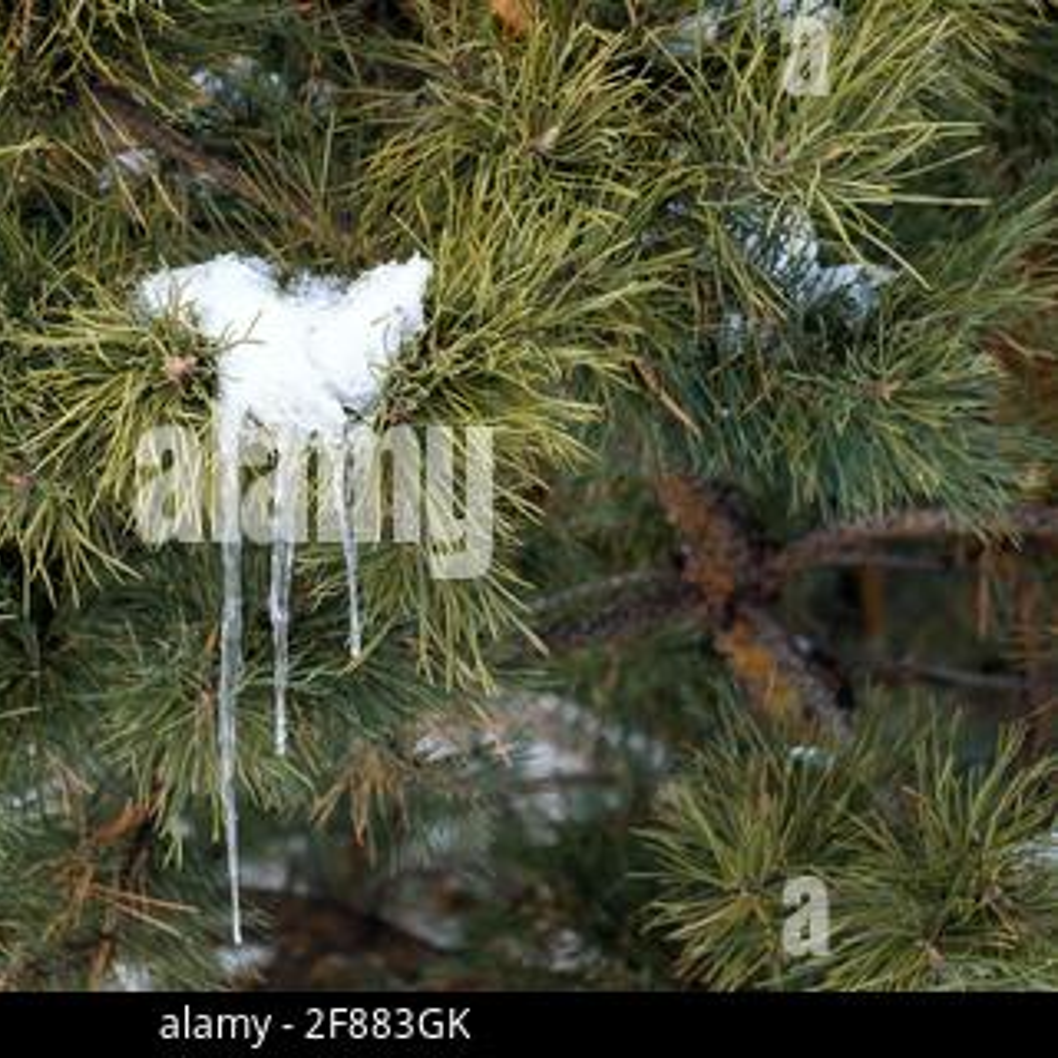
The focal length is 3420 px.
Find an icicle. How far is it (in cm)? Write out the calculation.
Pixel: (229, 656)
Opposite edges: (236, 418), (236, 940)
Span in the image = 940 - 418 = 522 px
Actual span: about 16.5 cm
Depth = focal length * actual span / span in the image = 3420 * 16.5 / 522 = 108.1 cm
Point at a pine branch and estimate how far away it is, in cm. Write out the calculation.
Pixel: (745, 606)
Opposite edges: (672, 477), (834, 735)
Span in the image = sqrt((834 - 672)^2 + (735 - 477)^2) = 305 px
Actual span: about 13.1 cm
Depth = focal length * actual span / span in the image = 3420 * 13.1 / 305 = 146.9 cm
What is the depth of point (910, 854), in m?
1.251
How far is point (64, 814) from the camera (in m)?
1.423
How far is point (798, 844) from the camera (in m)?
1.276
